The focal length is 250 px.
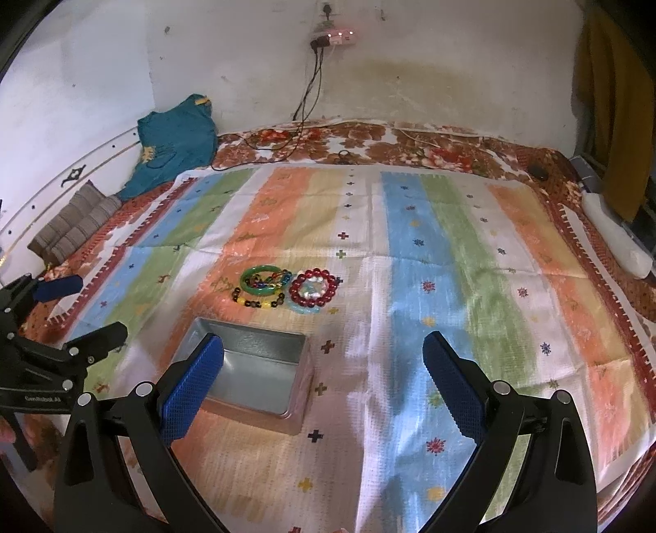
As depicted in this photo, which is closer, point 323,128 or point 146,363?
point 146,363

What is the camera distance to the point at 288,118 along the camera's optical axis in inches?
36.91

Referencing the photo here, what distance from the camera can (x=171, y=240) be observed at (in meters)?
0.490

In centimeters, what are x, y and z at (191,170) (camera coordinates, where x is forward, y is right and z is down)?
(78.8, -50.6, -36.2)

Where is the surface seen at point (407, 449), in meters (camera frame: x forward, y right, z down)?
(0.204, 0.083, 0.189)

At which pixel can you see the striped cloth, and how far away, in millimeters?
(410, 287), 365 millimeters

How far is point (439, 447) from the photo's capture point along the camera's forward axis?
0.199 metres

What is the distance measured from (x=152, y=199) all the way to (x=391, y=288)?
80.7 centimetres

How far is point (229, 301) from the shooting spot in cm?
36.9

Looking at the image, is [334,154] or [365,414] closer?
[365,414]

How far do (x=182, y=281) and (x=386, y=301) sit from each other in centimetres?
34.5

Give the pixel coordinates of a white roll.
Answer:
(615, 238)

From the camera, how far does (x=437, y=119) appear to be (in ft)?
2.686

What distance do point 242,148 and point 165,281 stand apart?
68.7 cm

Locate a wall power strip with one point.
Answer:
[336, 39]

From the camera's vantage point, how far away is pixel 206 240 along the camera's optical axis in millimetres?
480

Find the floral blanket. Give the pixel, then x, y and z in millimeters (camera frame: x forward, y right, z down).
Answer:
(410, 148), at (776, 288, -419)

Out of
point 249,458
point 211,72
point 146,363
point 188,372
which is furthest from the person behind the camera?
point 211,72

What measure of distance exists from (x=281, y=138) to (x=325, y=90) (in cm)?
27.3

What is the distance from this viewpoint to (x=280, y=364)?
0.284m

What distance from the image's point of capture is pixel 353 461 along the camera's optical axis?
18.7cm
